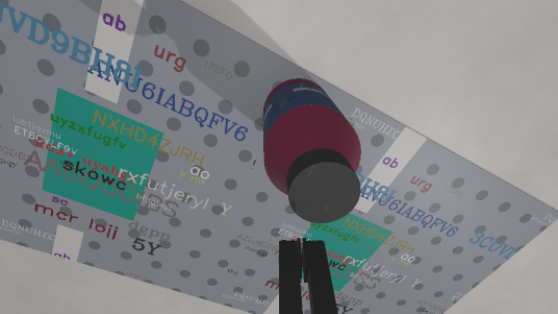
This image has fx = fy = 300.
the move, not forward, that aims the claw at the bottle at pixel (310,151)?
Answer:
right: 0.2 inches, up: 1.2 inches
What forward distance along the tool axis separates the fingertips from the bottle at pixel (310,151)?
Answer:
1.0 inches
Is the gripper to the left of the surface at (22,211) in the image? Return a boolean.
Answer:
false
